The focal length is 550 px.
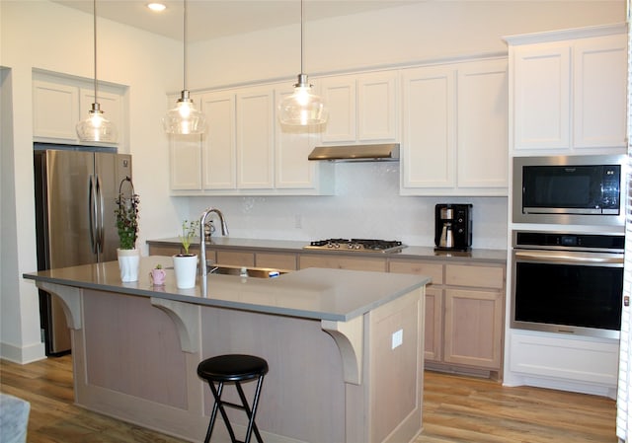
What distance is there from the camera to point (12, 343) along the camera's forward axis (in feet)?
15.1

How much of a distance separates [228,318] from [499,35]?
10.4 feet

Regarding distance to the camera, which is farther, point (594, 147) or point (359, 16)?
point (359, 16)

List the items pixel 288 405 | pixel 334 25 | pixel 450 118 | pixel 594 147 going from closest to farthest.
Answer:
pixel 288 405
pixel 594 147
pixel 450 118
pixel 334 25

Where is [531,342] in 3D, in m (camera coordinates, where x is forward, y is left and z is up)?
(3.80, -1.49, -0.84)

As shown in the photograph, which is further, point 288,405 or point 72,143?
point 72,143

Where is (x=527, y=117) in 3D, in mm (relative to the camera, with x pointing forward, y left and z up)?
(3773, -1453, 711)

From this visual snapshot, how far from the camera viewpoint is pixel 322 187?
5.05 m

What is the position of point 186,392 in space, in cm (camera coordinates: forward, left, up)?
(313, 74, -97)

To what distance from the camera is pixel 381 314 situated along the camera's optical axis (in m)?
2.61

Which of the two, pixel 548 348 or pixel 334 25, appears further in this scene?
pixel 334 25

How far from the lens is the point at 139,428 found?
3.29 m

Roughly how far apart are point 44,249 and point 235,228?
1.90 metres

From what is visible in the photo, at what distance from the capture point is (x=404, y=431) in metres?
2.94

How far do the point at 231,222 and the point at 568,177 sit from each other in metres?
3.44

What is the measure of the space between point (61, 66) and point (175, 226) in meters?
1.98

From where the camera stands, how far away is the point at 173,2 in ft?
15.6

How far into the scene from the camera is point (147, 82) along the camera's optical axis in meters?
5.61

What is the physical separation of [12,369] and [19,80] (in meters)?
2.32

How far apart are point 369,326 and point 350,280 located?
494 mm

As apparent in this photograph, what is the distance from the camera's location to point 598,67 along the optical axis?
11.7 ft

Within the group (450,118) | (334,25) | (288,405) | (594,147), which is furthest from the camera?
(334,25)

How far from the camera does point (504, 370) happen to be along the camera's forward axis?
3930 millimetres
